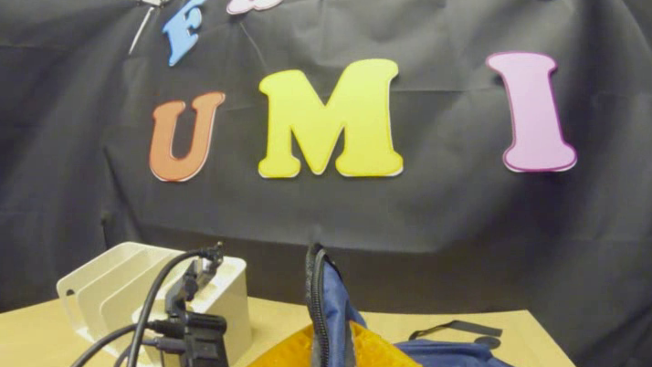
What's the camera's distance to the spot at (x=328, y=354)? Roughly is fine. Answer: 10cm
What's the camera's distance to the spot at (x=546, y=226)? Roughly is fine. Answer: 52cm
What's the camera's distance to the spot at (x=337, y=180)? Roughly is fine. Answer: 70cm
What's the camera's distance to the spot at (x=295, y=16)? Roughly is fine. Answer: 81cm
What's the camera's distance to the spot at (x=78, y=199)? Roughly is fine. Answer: 83cm
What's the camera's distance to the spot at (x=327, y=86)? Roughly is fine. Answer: 74cm
